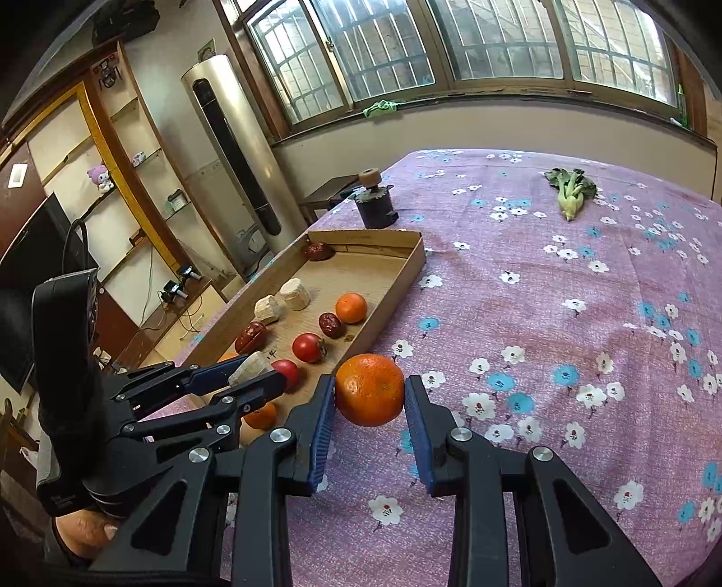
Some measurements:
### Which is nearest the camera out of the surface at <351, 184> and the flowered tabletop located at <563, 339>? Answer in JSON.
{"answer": "flowered tabletop located at <563, 339>"}

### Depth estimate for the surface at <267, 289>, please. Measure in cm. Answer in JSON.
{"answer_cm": 38.7}

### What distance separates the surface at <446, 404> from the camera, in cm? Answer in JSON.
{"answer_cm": 20.3}

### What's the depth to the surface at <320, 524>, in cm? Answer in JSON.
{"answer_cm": 16.3}

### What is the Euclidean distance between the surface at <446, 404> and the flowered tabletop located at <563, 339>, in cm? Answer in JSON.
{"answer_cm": 12.1}

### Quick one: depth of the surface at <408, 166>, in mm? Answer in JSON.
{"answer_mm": 609}

